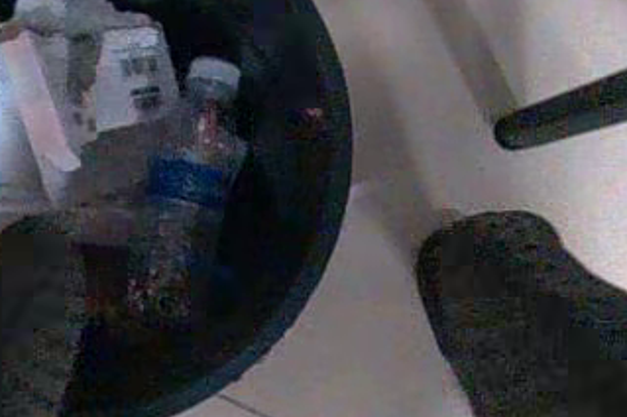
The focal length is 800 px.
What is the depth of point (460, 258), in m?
0.095
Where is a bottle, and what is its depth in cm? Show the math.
Pixel: (197, 164)
Edges: (152, 328), (223, 62)
Span in the image = √((223 - 152)² + (328 - 62)²) = 275 px
Actual span ≈ 17.1 cm
Distance = focal length × actual span / span in the image = 800 × 17.1 / 275 = 49.7 cm
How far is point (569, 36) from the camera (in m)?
0.623
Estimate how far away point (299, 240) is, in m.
0.423
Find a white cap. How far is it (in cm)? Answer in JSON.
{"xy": [211, 69], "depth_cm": 49.9}
